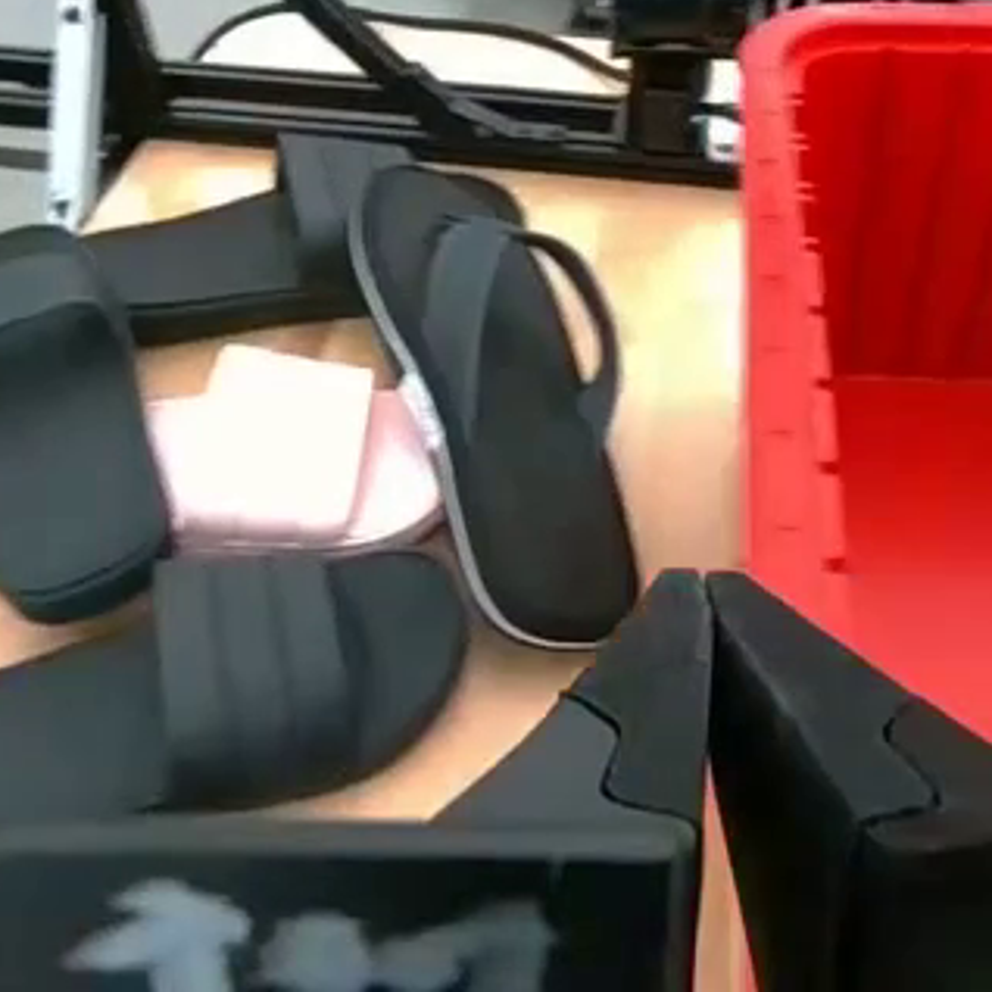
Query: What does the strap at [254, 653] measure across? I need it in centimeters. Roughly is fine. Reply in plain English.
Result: The real width of the strap at [254, 653] is roughly 7 centimeters.
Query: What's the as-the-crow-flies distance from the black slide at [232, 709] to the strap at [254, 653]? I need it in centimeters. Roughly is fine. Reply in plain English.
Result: Measured point to point, the black slide at [232, 709] and the strap at [254, 653] are 2 centimeters apart.
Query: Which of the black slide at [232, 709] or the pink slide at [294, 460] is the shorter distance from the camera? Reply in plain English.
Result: Weighing the black slide at [232, 709] against the pink slide at [294, 460] for camera distance, the nearer is the black slide.
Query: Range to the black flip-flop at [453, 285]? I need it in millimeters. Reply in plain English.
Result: The black flip-flop at [453, 285] lies at roughly 478 millimeters from the camera.
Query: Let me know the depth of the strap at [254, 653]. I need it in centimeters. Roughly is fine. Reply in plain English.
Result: From the lens, the strap at [254, 653] is about 38 centimeters away.
